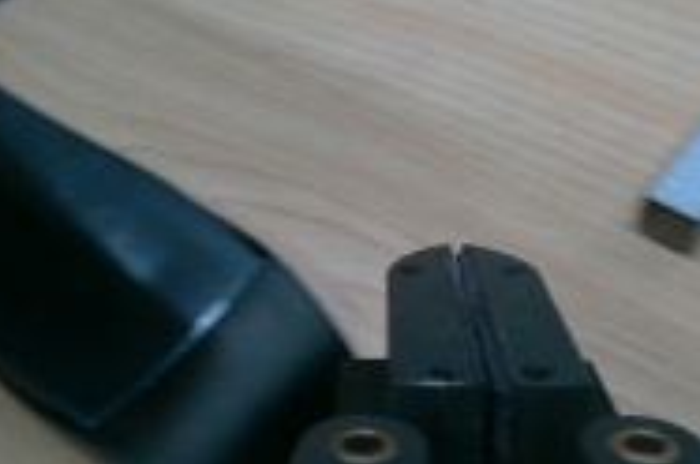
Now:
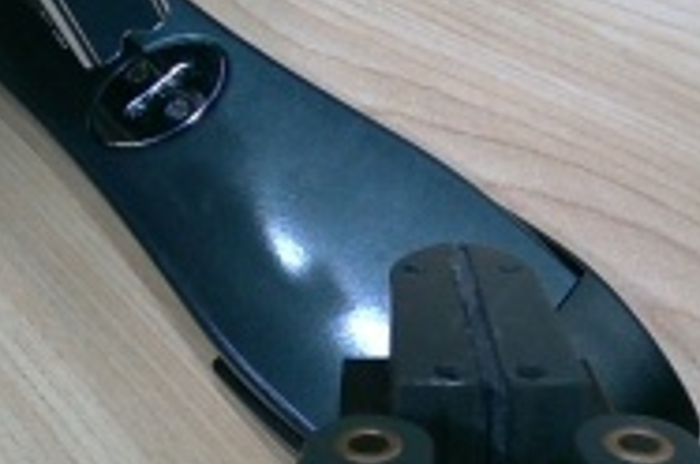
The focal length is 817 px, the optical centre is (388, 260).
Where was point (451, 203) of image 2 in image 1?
[173, 213]
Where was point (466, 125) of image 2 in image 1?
[205, 155]
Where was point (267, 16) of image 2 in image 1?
[45, 76]
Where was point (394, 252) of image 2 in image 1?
[125, 254]
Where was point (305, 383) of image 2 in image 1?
[45, 360]
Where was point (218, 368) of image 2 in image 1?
out of view
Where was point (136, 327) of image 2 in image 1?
out of view
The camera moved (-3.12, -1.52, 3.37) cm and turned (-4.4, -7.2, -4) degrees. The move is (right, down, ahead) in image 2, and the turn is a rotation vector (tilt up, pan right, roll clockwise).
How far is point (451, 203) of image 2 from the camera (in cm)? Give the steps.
Same point in image 1: (173, 213)
Lens distortion: small
Corrected for the turn = (173, 213) rotated by (4.4, 7.2, 4) degrees = (284, 140)
Parallax in x = 284 - 451 = -167 px
Pixels from centre = 284 - 388 = -104 px
Depth = (focal length * move right - pixels from centre * move ahead) / parallax = (817 * (-3.12) - (-104) * 3.37) / (-167) = (-2549.04 - (-350.48)) / (-167) = -2198.56 / (-167) = 13.2 cm
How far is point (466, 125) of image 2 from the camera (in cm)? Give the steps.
Same point in image 1: (205, 155)
Lens distortion: small
Corrected for the turn = (205, 155) rotated by (4.4, 7.2, 4) degrees = (319, 84)
Parallax in x = 319 - 466 = -147 px
Pixels from centre = 319 - 388 = -69 px
Depth = (focal length * move right - pixels from centre * move ahead) / parallax = (817 * (-3.12) - (-69) * 3.37) / (-147) = (-2549.04 - (-232.53)) / (-147) = -2316.51 / (-147) = 15.8 cm
